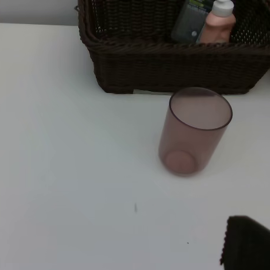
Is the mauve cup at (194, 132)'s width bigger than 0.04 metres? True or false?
true
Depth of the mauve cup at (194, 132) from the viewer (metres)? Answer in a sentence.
Relative to the camera, the mauve cup at (194, 132) sits at a depth of 0.378 metres.
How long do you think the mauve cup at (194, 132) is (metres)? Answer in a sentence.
Based on the photo, the length of the mauve cup at (194, 132) is estimated at 0.108 metres.
